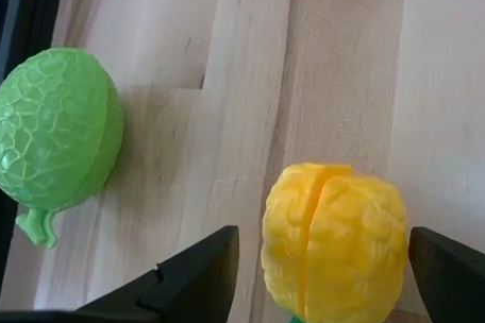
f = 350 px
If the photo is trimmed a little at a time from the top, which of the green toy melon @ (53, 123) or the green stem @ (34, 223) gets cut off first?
the green toy melon
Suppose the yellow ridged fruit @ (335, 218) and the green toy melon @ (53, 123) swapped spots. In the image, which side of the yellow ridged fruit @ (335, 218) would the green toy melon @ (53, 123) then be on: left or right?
right
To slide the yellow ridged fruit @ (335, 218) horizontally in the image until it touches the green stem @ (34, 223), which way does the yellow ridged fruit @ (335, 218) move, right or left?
left
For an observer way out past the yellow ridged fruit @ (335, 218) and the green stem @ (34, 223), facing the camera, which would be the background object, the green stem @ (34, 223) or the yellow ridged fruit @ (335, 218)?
the yellow ridged fruit
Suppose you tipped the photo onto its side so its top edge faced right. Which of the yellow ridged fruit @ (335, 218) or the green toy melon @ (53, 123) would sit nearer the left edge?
the yellow ridged fruit
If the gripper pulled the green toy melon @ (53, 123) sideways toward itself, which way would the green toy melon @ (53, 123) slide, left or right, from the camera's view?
right
